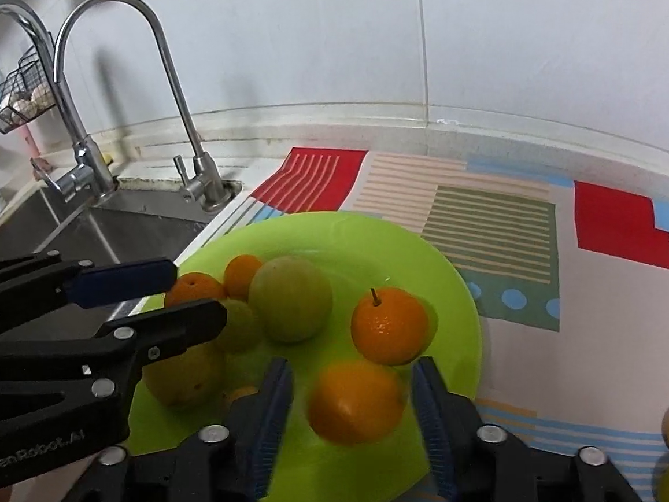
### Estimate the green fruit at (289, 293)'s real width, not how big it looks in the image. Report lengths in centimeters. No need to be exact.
4 centimeters

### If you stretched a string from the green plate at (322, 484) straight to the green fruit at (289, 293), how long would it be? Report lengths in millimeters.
98 millimeters

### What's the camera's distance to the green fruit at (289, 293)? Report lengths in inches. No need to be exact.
7 inches

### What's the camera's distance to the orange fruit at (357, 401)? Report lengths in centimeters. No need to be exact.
14 centimeters

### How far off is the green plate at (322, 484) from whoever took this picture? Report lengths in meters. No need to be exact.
0.14 meters

